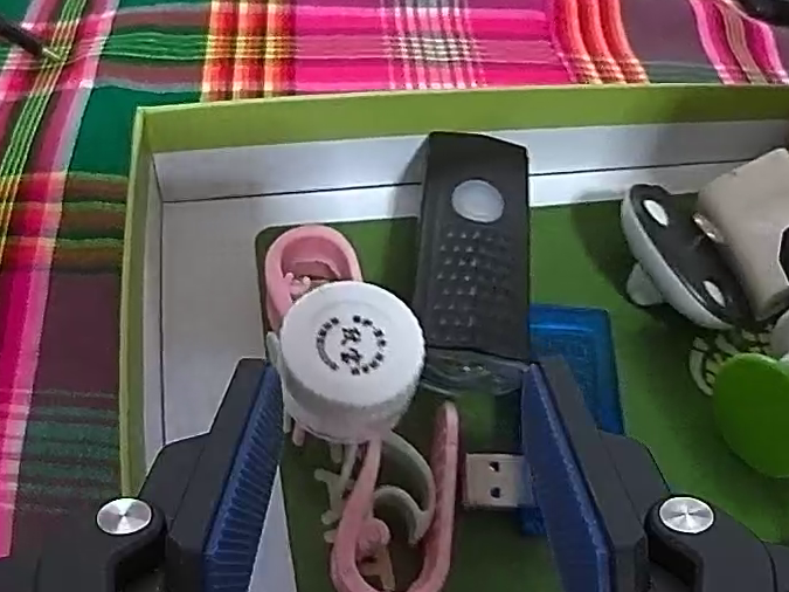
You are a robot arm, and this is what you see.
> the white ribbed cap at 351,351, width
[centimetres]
roughly 3 cm
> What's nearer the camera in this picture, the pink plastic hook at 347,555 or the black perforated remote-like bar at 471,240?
The pink plastic hook is closest.
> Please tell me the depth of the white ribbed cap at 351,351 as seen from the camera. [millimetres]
It's 128 mm away.
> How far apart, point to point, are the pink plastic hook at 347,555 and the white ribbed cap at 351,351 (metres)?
Around 0.04 m.
